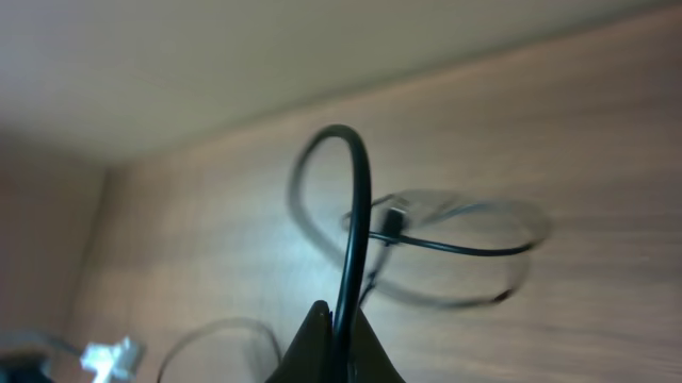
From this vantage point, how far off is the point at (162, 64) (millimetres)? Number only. 526
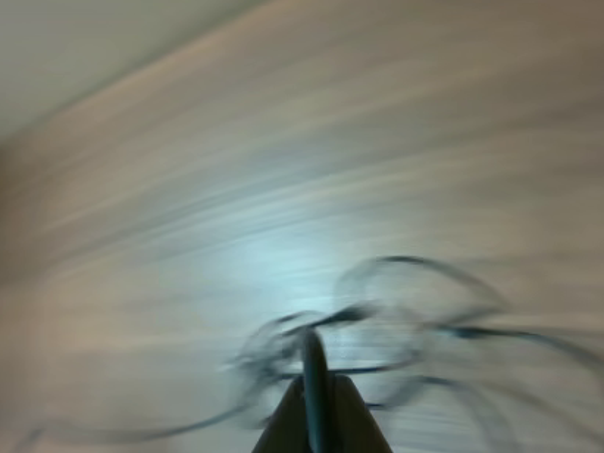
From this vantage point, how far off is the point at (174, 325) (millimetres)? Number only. 527
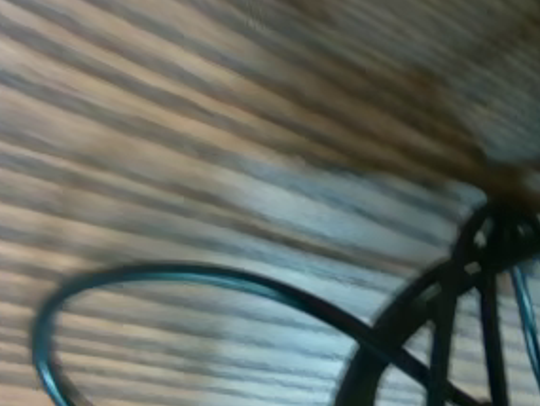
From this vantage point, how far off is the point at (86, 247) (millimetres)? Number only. 122
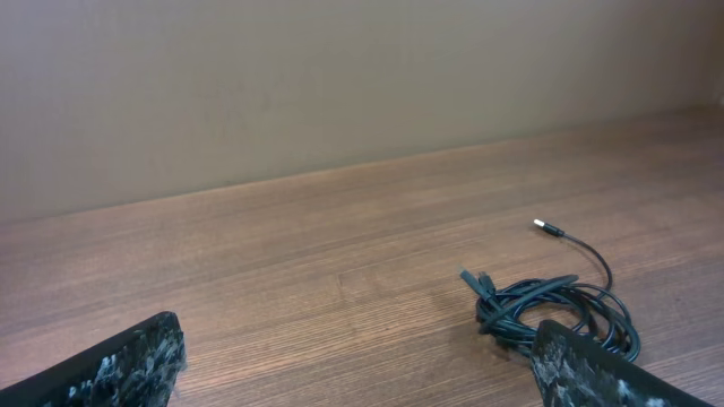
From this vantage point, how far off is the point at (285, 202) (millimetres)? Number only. 538
